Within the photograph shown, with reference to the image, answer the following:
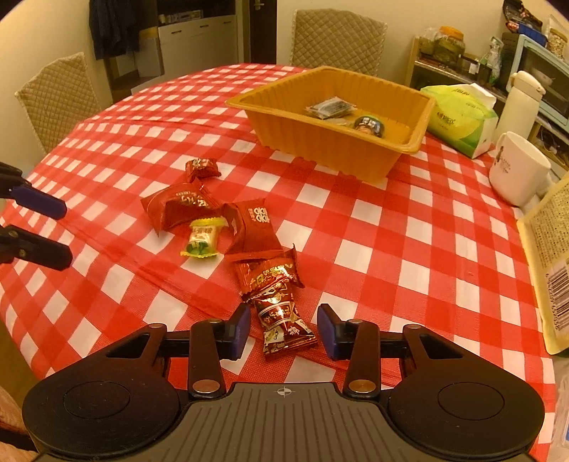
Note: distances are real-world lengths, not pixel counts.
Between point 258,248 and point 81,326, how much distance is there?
0.545 ft

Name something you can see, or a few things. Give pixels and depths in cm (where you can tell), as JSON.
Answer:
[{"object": "mug", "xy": [519, 171]}, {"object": "orange tray", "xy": [356, 156], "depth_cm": 25.1}, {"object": "dark-red snack packet", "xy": [285, 320], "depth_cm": 16.1}, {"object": "small yellow-green sweet", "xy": [203, 236], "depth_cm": 21.1}, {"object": "tissue pack", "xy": [462, 121], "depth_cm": 31.5}]

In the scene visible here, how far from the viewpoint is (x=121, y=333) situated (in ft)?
0.540

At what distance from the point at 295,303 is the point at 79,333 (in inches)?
7.06

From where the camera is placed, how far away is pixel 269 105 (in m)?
0.320

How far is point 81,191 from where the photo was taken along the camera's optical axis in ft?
0.900

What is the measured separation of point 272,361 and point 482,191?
34.2 centimetres

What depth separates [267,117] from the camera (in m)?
0.269

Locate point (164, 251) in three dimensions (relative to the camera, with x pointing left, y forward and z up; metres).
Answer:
(0.104, 0.213, -0.005)

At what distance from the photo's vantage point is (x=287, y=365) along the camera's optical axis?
15.8cm

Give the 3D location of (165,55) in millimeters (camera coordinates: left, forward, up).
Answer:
(1075, 1754, 1720)

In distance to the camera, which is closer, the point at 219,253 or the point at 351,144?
the point at 219,253

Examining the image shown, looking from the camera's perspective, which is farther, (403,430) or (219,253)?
(219,253)

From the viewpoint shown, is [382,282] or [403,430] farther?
[382,282]

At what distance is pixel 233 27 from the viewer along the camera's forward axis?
2.265m

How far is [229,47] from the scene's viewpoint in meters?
2.419

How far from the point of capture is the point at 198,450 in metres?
0.036

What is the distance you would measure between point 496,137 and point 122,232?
62.0cm
